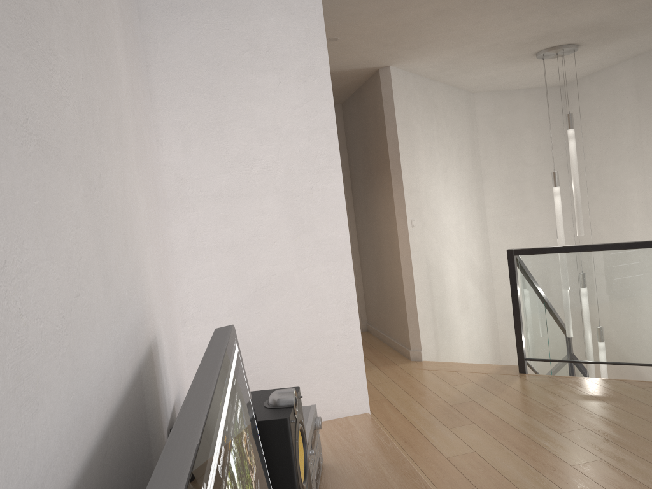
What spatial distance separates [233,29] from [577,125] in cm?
620

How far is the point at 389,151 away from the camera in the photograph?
16.9 feet

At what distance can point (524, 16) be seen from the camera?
161 inches

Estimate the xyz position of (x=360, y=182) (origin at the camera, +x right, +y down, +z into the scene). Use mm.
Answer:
(383, -685, 6228)

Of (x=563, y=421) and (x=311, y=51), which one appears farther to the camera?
(x=563, y=421)

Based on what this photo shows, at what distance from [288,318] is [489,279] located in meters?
5.45

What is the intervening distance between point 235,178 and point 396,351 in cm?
412

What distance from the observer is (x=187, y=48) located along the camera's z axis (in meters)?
1.84

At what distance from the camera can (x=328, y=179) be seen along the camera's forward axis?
194 cm

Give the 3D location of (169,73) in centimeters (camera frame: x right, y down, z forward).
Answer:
(-51, -55, 183)

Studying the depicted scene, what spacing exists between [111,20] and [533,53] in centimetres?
493

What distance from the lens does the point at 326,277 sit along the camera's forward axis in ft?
6.40

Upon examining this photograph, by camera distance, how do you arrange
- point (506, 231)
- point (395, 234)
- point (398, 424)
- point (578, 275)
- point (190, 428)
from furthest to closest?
point (506, 231), point (395, 234), point (578, 275), point (398, 424), point (190, 428)

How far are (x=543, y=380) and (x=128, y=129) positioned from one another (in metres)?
3.98

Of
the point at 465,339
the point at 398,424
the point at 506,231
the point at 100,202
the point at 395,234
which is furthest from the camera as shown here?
the point at 506,231

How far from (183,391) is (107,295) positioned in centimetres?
98

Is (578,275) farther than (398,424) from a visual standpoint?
Yes

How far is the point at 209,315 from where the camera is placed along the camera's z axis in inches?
73.9

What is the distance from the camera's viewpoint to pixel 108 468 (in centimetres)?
60

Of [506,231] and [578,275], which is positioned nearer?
[578,275]

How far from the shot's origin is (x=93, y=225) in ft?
2.26

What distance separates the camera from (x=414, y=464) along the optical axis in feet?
10.4

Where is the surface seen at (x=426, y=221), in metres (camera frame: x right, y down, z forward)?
(0.98, -0.23, 5.50)
